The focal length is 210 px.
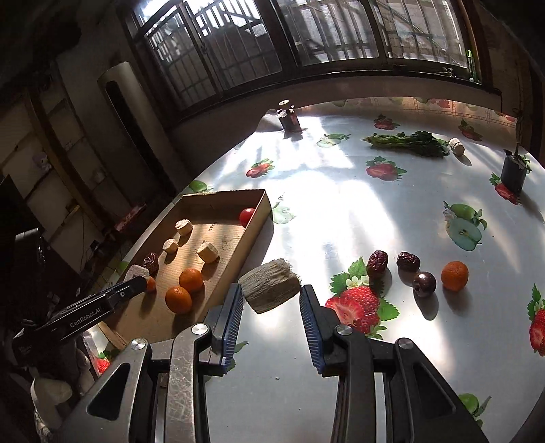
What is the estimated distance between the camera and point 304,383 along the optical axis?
149mm

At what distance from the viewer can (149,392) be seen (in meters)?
0.048

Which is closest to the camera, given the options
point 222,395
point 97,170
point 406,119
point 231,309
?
point 231,309

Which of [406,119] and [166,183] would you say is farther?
[166,183]

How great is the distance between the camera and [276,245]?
27.9cm

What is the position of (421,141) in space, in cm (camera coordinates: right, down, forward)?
(30.2, -18.6, 30.2)

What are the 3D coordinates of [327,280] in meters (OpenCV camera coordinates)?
(0.063, 0.049, 0.218)

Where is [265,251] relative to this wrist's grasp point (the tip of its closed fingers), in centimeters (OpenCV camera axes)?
(-0.7, -1.5, 14.9)

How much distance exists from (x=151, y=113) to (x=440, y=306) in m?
2.171

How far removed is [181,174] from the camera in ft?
6.194

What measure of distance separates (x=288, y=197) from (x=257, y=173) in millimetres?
137

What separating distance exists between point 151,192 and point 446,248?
2185mm

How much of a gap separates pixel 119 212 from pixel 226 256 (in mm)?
1941

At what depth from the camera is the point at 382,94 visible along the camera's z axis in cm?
85.8

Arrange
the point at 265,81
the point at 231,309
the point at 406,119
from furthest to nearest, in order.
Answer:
the point at 265,81
the point at 406,119
the point at 231,309

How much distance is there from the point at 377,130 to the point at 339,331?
541mm

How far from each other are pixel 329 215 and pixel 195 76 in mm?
2027

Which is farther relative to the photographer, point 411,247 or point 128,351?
point 411,247

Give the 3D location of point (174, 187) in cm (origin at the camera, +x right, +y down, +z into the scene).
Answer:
(-91.7, -46.0, 184.1)

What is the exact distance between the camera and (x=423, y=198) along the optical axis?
244mm

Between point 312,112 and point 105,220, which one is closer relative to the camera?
point 312,112

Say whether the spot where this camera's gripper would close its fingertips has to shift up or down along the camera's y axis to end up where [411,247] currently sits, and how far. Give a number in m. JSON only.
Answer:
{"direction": "up", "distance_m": 0.022}

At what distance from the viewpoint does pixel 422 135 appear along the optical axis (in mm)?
300

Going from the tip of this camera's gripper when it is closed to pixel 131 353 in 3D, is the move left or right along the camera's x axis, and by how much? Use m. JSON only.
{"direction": "left", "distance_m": 0.052}

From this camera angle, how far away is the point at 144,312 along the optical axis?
0.263 metres

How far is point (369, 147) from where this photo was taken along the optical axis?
386 mm

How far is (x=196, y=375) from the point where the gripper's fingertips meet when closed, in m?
0.080
